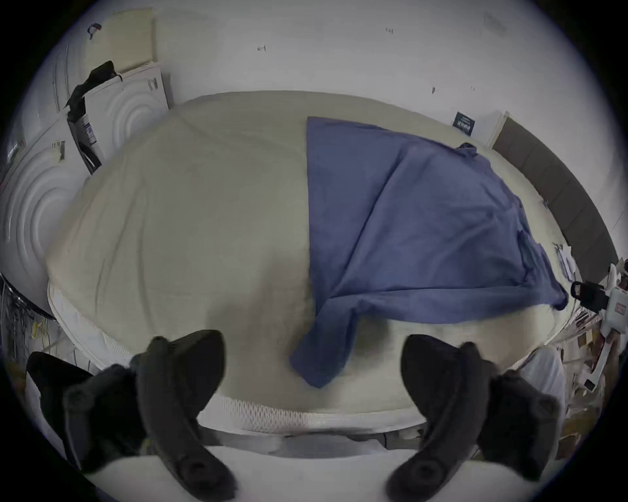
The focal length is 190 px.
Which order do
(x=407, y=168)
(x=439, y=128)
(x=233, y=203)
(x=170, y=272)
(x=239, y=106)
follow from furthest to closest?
(x=439, y=128) > (x=239, y=106) > (x=407, y=168) > (x=233, y=203) > (x=170, y=272)

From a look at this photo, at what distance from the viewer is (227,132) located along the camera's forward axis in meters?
0.331

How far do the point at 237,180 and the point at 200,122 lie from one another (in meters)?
0.403

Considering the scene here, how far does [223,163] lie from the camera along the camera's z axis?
0.254 metres

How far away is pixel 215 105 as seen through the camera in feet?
1.732

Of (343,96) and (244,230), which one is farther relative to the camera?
(343,96)

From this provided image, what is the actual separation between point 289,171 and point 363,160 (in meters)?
0.128

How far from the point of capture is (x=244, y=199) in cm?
21.0

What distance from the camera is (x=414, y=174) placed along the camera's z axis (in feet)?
0.897

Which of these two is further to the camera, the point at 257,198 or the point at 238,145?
the point at 238,145

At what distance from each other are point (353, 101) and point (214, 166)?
2.320ft

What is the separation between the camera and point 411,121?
0.542 meters

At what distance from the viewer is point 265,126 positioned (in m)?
0.348

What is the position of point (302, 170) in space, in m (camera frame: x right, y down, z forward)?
(-0.017, -0.117, 0.251)

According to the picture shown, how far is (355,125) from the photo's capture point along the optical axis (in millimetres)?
355

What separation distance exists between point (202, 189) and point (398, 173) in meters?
0.297

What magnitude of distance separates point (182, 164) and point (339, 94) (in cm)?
86.2

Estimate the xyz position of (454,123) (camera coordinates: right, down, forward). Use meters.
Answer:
(0.906, -0.835, 0.775)

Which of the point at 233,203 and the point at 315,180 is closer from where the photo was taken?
the point at 233,203

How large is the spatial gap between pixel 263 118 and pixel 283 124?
0.263 feet

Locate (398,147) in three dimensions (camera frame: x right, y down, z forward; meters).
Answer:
(0.171, -0.213, 0.316)

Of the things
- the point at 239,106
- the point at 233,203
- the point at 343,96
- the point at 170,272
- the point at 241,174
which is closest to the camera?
the point at 170,272

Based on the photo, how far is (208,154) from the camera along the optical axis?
0.273 metres
